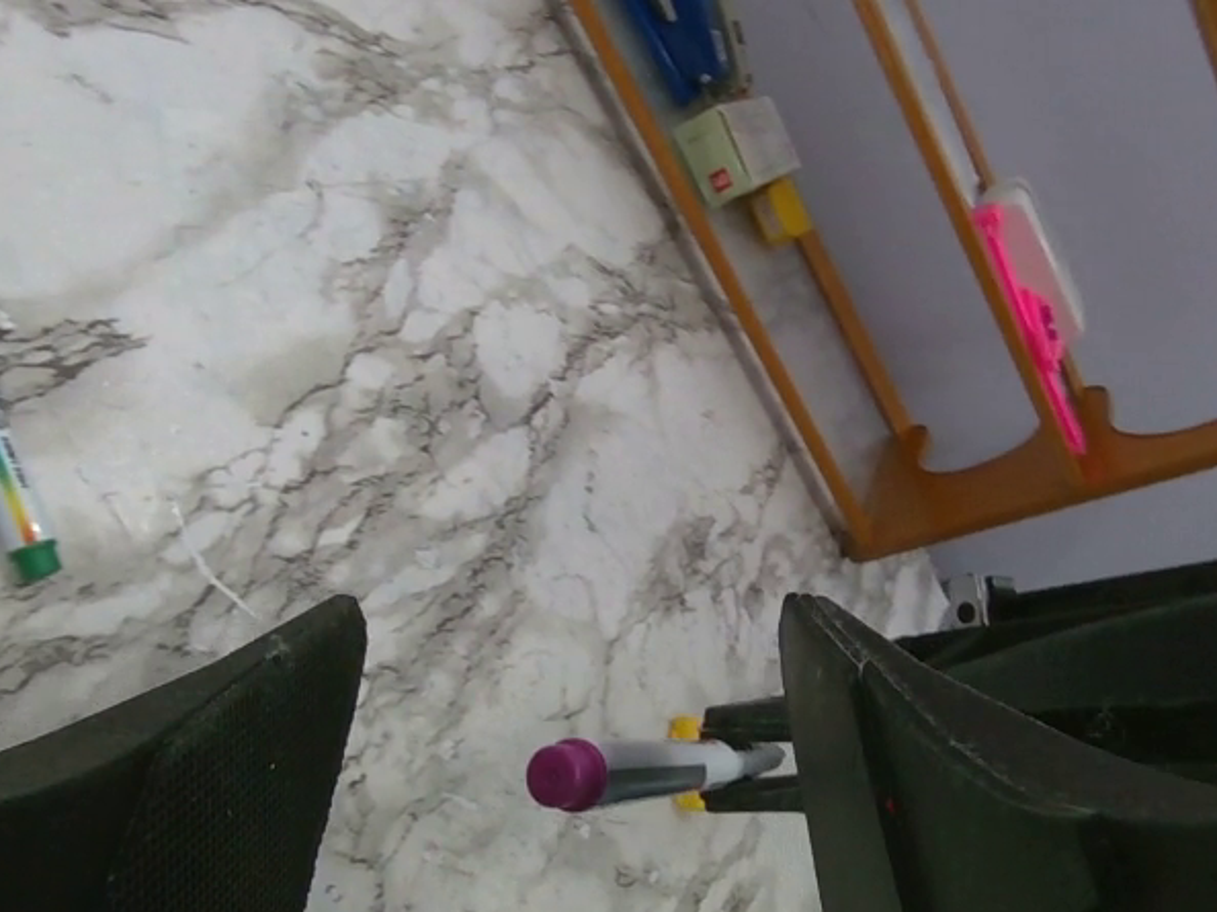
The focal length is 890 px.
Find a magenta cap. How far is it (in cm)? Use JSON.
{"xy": [566, 767], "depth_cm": 13.1}
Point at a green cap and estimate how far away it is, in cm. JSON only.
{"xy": [35, 558], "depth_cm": 21.5}
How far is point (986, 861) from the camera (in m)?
0.07
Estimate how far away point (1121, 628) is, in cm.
17.9
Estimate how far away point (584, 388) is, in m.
0.43
